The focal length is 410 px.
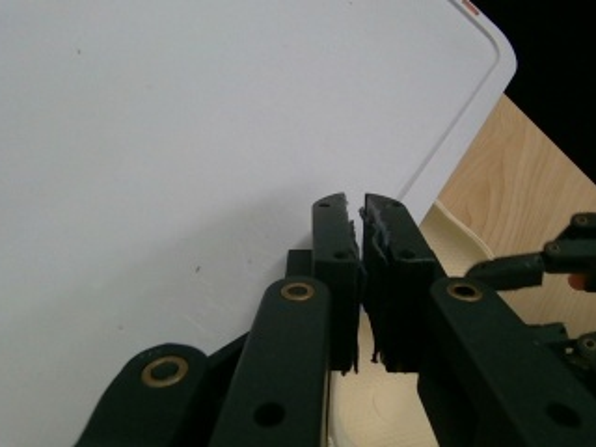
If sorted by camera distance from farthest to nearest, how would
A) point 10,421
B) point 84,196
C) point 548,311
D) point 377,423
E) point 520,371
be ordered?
point 548,311 > point 377,423 > point 84,196 > point 10,421 > point 520,371

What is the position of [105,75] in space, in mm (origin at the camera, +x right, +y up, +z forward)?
(-52, 40, 110)

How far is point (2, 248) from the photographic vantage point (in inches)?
3.41

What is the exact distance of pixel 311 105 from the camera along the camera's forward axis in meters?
0.13

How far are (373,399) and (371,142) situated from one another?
0.21 metres

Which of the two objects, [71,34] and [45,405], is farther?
[71,34]

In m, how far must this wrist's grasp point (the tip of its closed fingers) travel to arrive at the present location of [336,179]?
0.02

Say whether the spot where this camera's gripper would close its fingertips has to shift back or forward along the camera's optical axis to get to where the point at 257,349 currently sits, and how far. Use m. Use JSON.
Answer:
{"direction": "back", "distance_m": 0.052}

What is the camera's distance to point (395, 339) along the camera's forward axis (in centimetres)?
8.1

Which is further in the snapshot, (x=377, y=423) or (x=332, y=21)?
(x=377, y=423)

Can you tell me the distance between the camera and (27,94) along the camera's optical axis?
0.10m

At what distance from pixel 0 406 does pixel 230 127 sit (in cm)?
8.2

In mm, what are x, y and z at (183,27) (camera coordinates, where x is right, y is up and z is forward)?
(-35, 60, 125)

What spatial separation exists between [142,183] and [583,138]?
54.2 centimetres

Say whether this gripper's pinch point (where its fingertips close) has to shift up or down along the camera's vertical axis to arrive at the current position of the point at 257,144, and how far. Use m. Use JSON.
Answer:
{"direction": "up", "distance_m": 0.025}

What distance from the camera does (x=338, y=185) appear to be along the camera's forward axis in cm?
12.3

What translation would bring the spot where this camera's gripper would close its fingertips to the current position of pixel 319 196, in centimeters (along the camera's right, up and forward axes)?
(-0.8, 1.0, 0.8)

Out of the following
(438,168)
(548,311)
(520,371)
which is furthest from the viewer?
(548,311)

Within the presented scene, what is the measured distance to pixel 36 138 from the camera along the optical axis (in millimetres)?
98

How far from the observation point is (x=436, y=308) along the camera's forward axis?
69 mm

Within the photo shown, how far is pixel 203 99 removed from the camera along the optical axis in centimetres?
11.8

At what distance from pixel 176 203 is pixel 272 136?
1.43 inches

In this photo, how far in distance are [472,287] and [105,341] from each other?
0.07 meters

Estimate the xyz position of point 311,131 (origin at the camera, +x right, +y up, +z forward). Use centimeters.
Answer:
(0.5, 2.9, 12.8)

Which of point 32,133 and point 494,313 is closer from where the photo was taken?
point 494,313

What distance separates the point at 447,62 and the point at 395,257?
0.13 metres

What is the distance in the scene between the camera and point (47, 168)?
3.78 inches
